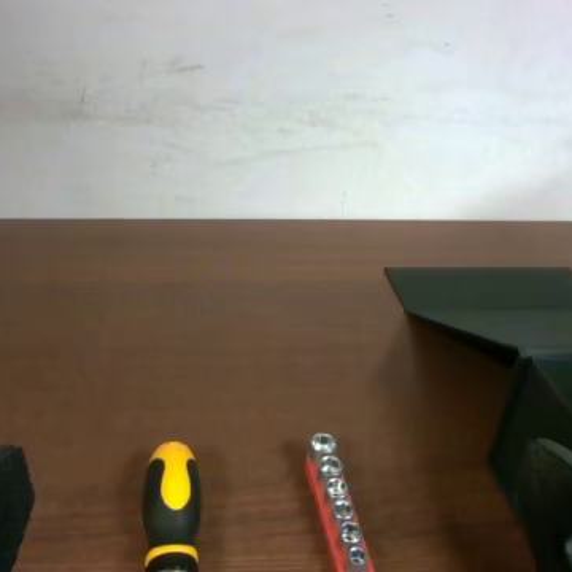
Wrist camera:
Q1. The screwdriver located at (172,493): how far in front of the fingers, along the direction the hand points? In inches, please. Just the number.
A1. 4.4

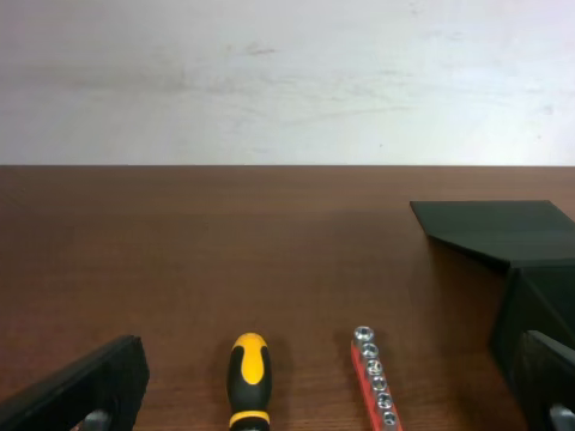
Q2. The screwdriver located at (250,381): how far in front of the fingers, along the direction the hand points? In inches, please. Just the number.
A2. 4.1

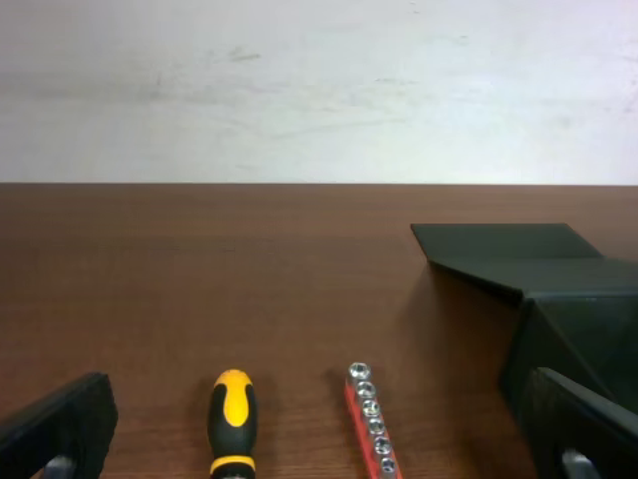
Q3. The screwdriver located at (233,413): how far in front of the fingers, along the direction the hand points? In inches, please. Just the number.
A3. 4.4

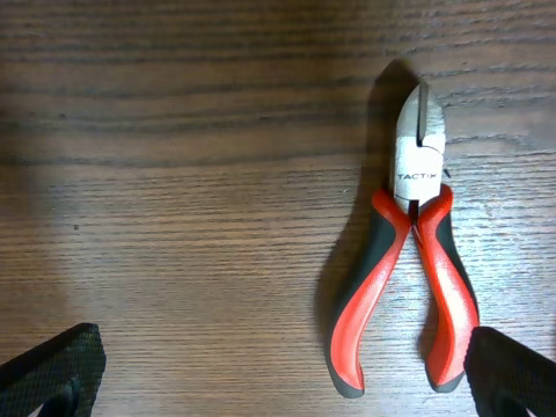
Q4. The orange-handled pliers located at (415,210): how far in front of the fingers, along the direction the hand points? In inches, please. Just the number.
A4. 0.9

